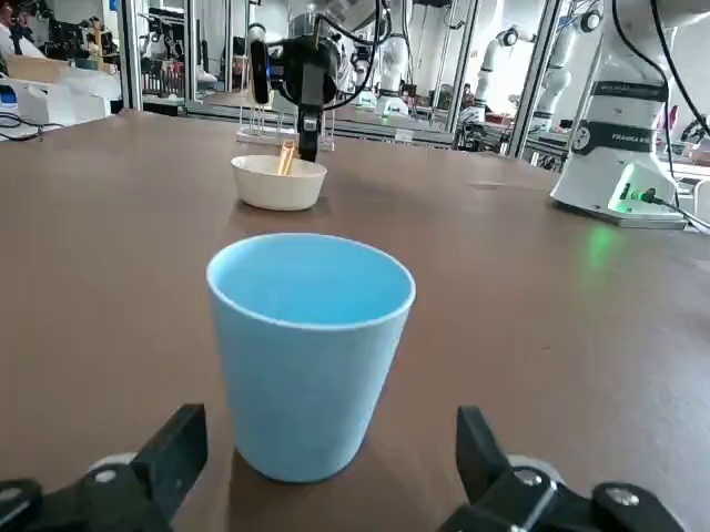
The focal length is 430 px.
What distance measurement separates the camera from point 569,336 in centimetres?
32.1

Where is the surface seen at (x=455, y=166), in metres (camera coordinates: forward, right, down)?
(1.048, 0.240, -0.257)

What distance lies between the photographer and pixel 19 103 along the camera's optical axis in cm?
92.2

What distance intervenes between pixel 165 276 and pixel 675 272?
0.549 metres

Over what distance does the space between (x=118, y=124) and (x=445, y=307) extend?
0.987 m

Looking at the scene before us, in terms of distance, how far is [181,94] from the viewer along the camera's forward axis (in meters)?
2.031

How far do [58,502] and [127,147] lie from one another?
797mm

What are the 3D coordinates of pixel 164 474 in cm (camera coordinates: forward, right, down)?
(11.1, -5.0, 5.3)

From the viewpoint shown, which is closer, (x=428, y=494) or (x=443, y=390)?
(x=428, y=494)

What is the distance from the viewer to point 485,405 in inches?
9.30

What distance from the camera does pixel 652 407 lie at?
252 mm

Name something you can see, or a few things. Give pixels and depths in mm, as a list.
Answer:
- plate [280,182]: 496 mm
- upright blue cup [310,353]: 132 mm

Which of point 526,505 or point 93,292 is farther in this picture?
point 93,292

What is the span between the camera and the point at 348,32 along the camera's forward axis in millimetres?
642

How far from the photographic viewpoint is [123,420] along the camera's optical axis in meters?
0.193

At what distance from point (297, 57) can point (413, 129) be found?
1.500 meters

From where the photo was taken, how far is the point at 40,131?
74.7cm

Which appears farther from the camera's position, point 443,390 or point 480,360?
point 480,360
